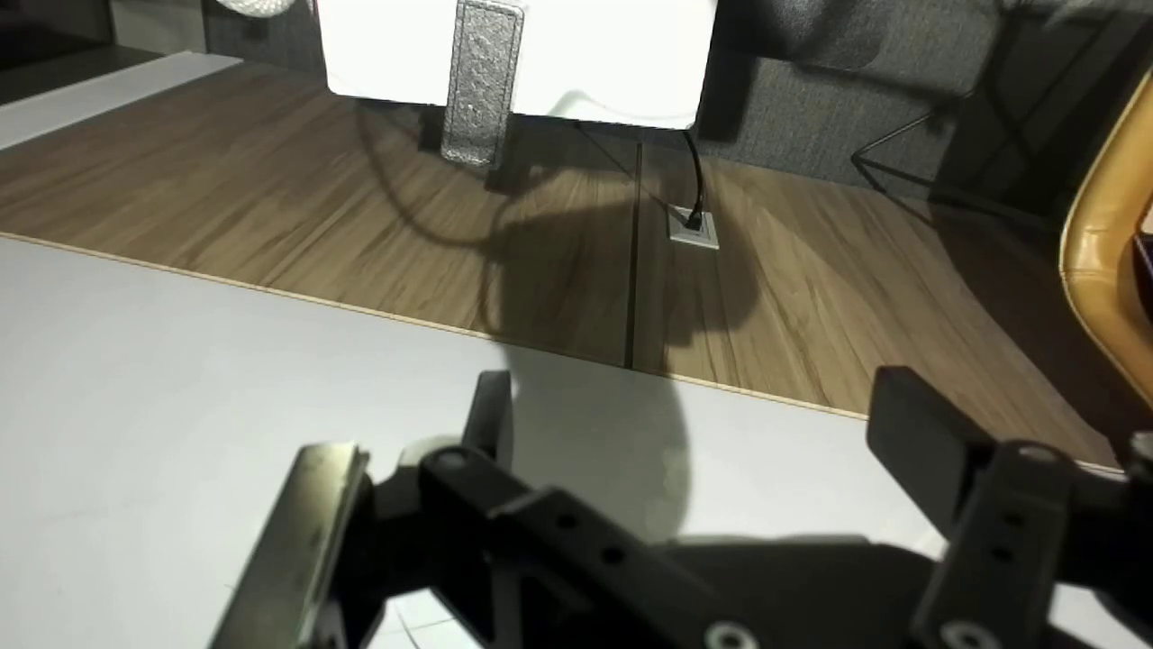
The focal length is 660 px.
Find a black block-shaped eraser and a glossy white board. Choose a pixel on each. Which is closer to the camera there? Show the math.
Black block-shaped eraser: pixel (485, 85), depth ≈ 52.3 cm
Glossy white board: pixel (180, 360), depth ≈ 64.8 cm
Compare the depths: 52.3 < 64.8
Closer: black block-shaped eraser
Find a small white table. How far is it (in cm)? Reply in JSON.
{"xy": [613, 53], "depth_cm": 49.8}
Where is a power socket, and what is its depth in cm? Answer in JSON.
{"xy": [694, 227], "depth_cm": 108.9}
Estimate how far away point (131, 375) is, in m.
0.62
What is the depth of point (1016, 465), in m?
0.11
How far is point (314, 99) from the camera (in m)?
1.35
